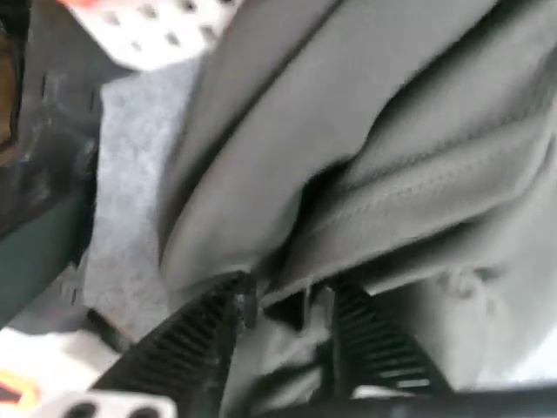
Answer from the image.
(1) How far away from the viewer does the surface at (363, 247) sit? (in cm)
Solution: 9 cm
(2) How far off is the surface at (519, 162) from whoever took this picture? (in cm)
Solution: 9 cm
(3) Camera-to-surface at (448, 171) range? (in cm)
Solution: 9 cm
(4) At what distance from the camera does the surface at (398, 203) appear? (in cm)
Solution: 9 cm
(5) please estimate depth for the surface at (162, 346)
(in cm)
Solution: 9 cm
